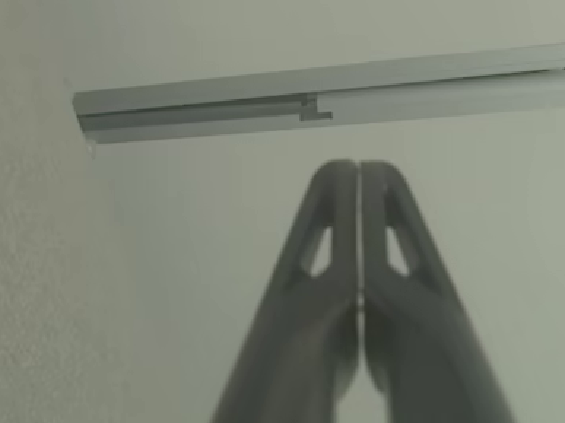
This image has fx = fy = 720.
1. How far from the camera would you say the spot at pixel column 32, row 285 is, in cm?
36.2 cm
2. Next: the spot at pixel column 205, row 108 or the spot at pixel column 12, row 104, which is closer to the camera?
the spot at pixel column 12, row 104
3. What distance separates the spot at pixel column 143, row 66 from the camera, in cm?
71.6 cm
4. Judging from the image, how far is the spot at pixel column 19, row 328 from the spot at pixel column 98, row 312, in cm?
10.2 cm
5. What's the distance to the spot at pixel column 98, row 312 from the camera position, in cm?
45.0 cm
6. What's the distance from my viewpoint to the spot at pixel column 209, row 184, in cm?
78.9 cm
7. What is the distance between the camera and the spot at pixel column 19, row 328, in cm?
34.9 cm
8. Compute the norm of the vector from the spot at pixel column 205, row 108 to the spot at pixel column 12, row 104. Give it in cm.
39.7 cm
